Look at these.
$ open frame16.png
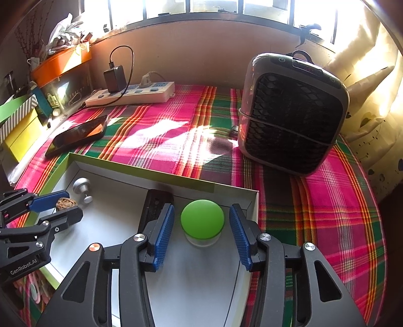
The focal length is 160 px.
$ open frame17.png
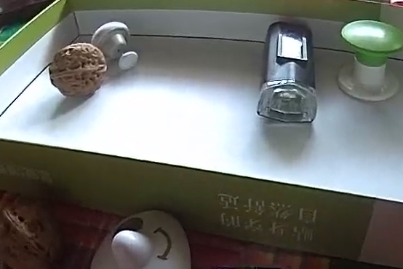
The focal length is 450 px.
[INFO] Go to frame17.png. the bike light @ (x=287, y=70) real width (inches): 0.9
